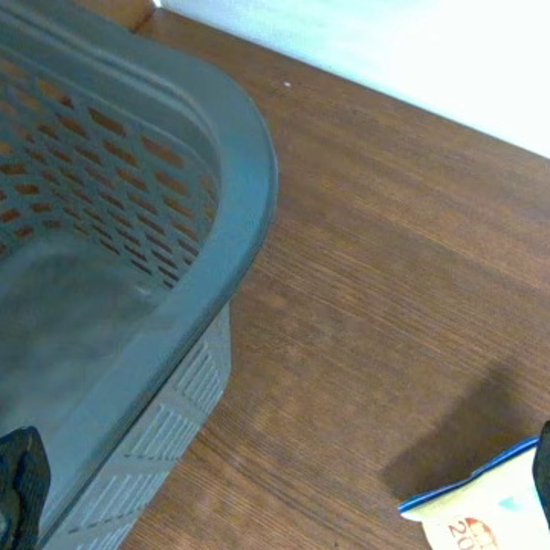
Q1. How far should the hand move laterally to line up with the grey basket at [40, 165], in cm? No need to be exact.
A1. left: 19

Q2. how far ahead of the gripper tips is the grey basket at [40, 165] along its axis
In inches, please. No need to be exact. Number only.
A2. 12

